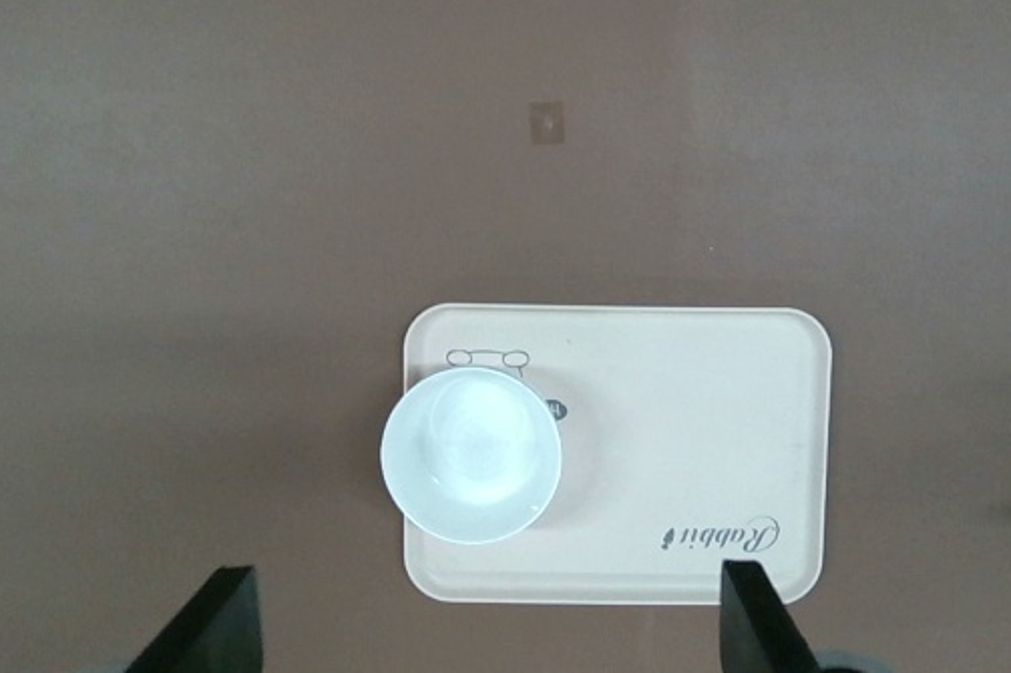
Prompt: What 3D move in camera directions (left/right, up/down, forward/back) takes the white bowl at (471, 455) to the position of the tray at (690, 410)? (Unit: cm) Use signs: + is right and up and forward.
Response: (15.8, 2.9, 1.3)

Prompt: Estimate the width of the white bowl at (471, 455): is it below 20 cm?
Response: yes

